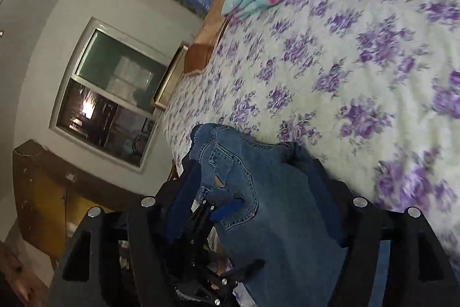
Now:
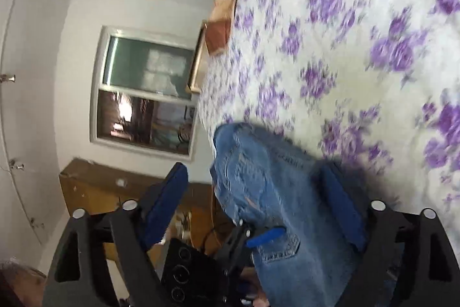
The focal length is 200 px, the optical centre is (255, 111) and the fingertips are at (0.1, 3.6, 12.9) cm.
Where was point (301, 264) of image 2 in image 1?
[261, 223]
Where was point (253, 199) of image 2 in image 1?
[220, 178]
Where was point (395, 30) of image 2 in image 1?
[333, 70]
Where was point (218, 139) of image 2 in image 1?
[197, 133]
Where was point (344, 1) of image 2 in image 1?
[308, 50]
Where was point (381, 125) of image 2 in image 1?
[316, 119]
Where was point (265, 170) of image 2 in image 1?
[236, 154]
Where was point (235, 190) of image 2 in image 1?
[205, 173]
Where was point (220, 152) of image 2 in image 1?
[198, 142]
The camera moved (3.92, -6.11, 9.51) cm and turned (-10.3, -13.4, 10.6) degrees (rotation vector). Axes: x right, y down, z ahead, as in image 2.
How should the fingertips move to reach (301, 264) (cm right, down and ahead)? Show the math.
In image 1: (261, 223)
Lens distortion: too large to triangulate
Depth ~ 14.0 cm
Right of the camera ~ 4.3 cm
Down from the camera ~ 14.1 cm
Offset = (right, down, depth) - fingertips = (4.3, 14.1, 14.0) - (0.1, 3.6, 12.9) = (4.2, 10.5, 1.1) cm
If I closed now, would that point be between the fingertips? no
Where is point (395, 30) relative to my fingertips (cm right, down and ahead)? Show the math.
In image 1: (333, 70)
Lens distortion: too large to triangulate
Depth ~ 11.5 cm
Right of the camera ~ 10.6 cm
Down from the camera ~ -6.1 cm
Offset = (right, down, depth) - fingertips = (10.6, -6.1, 11.5) - (0.1, 3.6, 12.9) = (10.5, -9.7, -1.4) cm
If I closed now, would that point be between the fingertips? no
